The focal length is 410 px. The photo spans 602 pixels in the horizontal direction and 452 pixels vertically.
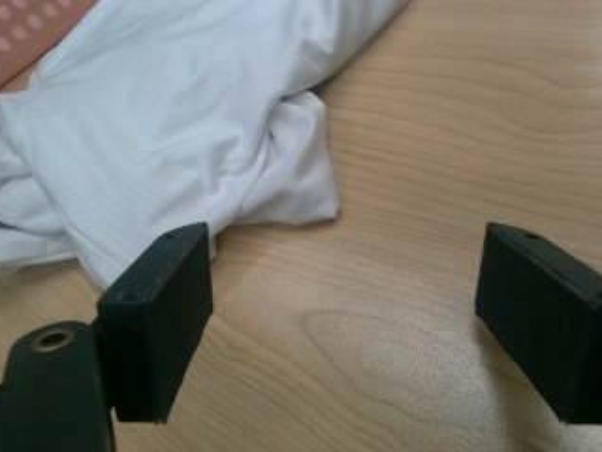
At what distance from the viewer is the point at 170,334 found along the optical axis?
7.6 cm

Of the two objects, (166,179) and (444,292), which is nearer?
(444,292)

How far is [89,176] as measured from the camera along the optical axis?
0.486 ft

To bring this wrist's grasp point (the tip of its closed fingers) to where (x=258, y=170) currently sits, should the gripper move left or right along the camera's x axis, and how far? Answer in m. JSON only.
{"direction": "left", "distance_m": 0.026}

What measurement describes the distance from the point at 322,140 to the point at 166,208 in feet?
0.20

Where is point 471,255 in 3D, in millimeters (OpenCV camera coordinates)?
(51, 9, 122)

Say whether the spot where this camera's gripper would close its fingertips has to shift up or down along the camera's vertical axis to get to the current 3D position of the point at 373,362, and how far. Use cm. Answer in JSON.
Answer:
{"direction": "down", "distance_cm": 2.9}

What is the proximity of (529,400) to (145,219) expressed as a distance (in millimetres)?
123

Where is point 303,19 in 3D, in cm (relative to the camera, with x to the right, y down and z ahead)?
(0.1, -9.0, 17.7)

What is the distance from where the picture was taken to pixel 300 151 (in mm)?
142

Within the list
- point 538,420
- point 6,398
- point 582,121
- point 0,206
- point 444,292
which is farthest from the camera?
point 0,206

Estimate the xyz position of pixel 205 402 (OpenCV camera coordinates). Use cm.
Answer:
(-2.7, 5.1, 11.8)

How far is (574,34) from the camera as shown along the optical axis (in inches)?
6.48

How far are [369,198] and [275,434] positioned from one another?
0.266ft

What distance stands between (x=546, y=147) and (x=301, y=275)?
0.09 metres

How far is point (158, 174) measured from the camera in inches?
5.72

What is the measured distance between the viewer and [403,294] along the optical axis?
0.12 meters

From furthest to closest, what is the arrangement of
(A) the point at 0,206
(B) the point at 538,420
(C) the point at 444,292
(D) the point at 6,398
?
(A) the point at 0,206, (C) the point at 444,292, (B) the point at 538,420, (D) the point at 6,398

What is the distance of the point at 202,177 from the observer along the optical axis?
14.6 centimetres

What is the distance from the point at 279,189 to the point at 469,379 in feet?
0.26

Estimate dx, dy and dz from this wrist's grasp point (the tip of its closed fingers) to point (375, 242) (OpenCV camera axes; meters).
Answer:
(0.013, -0.003, 0.022)

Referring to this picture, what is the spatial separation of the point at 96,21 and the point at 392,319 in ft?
0.75

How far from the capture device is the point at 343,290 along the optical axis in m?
0.13

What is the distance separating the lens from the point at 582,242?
0.374 feet

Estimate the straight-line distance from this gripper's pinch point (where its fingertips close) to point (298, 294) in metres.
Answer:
0.03

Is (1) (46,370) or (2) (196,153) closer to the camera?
(1) (46,370)
